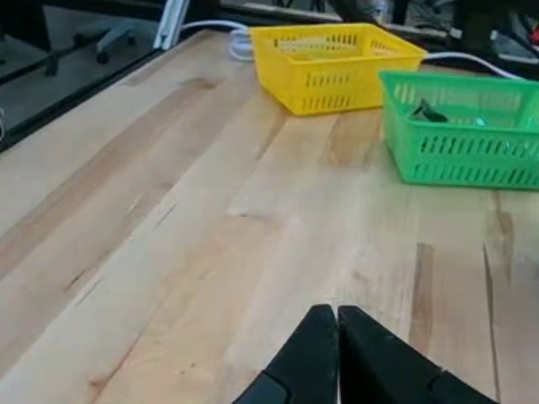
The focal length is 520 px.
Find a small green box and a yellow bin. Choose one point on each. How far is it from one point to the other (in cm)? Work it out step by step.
Small green box: pixel (512, 138), depth ≈ 37.9 cm
Yellow bin: pixel (297, 76), depth ≈ 47.3 cm
Gap in the image plane ≈ 17.6 cm
Depth gap = 47.3 − 37.9 = 9.4 cm
Straight-line distance = √(gap in the image plane² + depth gap²) = √(17.6² + 9.4²) = 20.0 cm
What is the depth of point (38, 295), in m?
0.278
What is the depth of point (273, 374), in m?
0.075
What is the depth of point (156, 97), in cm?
50.6
